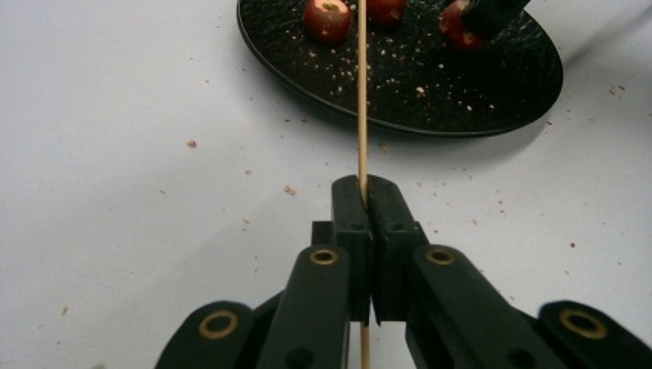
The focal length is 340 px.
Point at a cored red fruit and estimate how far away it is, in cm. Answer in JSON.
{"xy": [329, 20], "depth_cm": 20.0}
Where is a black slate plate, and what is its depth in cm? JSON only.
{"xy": [445, 93], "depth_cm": 19.5}
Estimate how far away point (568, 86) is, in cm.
23.7
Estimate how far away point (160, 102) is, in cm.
17.7
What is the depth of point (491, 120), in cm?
17.2
